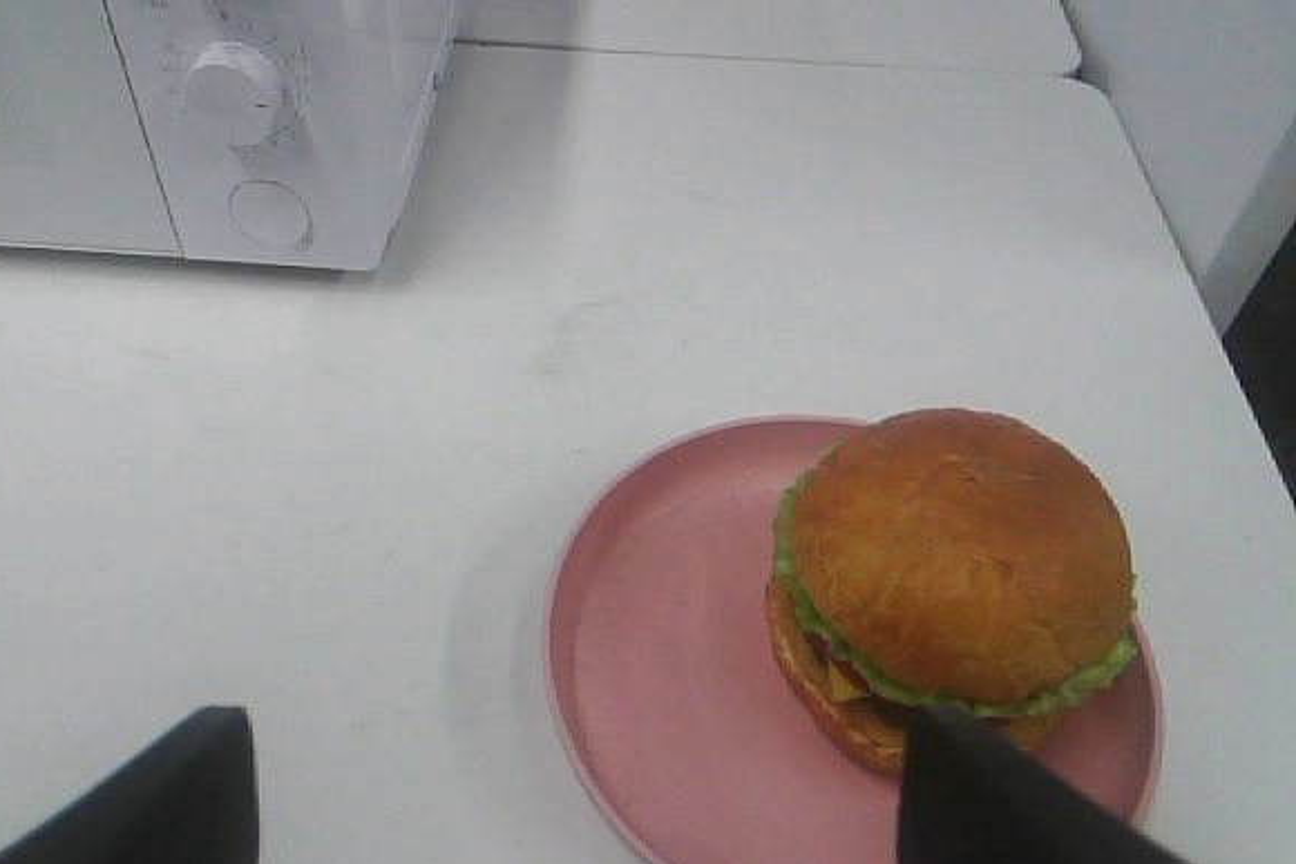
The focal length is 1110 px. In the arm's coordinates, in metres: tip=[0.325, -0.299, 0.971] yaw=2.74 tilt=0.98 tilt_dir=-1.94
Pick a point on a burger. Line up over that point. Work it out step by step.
Burger: pixel (955, 577)
Spot straight below the gripper: below the picture
Error right in the picture ≈ 0.106 m
Error up in the picture ≈ 0.123 m
Picture right, in the arm's axes = (cos(yaw), sin(yaw)) = (cos(2.74), sin(2.74)) = (-0.920, 0.391)
Picture up, in the arm's axes = (-sin(yaw), cos(yaw)) = (-0.391, -0.920)
Move = error right × picture right + error up × picture up = 0.106 × (-0.920, 0.391) + 0.123 × (-0.391, -0.920) = (-0.146, -0.072) m
Goal = tip + move = (0.325, -0.299) + (-0.146, -0.072) = (0.179, -0.371) m
Length of the move = √((-0.146)² + (-0.072)²) = 0.163 m
Lined up before moving (within 0.02 m)? 0.163 ≥ 0.02, so no
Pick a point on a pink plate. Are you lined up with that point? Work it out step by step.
Pink plate: pixel (669, 693)
Spot straight below the gripper: below the picture
Error right in the picture ≈ 0.028 m
Error up in the picture ≈ 0.126 m
Picture right, in the arm's axes = (cos(yaw), sin(yaw)) = (cos(2.74), sin(2.74)) = (-0.920, 0.391)
Picture up, in the arm's axes = (-sin(yaw), cos(yaw)) = (-0.391, -0.920)
Move = error right × picture right + error up × picture up = 0.028 × (-0.920, 0.391) + 0.126 × (-0.391, -0.920) = (-0.075, -0.105) m
Goal = tip + move = (0.325, -0.299) + (-0.075, -0.105) = (0.250, -0.404) m
Length of the move = √((-0.075)² + (-0.105)²) = 0.129 m
Lined up (within 0.02 m)? 0.129 ≥ 0.02, so no
